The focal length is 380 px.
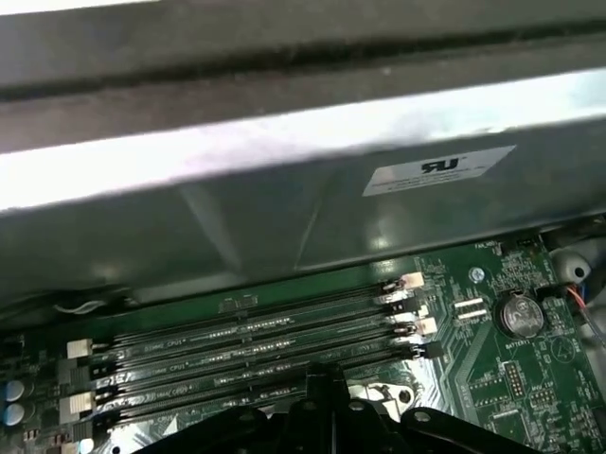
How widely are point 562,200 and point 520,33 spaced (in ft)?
0.431

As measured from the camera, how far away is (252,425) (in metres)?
0.102

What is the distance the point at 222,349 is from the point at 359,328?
2.51 inches

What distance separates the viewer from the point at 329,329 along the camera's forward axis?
174 mm

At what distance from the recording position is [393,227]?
0.422ft

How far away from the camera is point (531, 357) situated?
181 mm

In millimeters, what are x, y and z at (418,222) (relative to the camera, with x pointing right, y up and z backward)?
(40, 3, -130)

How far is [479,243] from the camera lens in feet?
0.637

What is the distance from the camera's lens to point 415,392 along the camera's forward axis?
0.171 metres

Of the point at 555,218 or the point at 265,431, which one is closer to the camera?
the point at 265,431

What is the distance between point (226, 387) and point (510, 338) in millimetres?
138

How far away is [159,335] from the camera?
168 millimetres

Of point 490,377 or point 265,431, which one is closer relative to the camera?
point 265,431

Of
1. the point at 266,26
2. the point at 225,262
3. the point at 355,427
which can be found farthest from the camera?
the point at 225,262

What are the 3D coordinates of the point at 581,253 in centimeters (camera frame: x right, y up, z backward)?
(16.3, -1.3, -21.6)

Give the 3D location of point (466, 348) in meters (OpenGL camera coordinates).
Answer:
(0.078, -0.057, -0.179)

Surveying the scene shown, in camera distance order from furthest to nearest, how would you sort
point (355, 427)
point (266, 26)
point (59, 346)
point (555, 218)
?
point (555, 218) → point (59, 346) → point (355, 427) → point (266, 26)

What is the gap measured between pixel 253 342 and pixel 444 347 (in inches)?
3.57

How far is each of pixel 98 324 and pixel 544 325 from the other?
213 mm

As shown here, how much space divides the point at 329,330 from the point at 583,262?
15.4cm

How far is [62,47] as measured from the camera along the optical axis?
0.033m

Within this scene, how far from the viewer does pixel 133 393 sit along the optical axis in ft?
0.523

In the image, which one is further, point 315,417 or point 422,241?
point 422,241
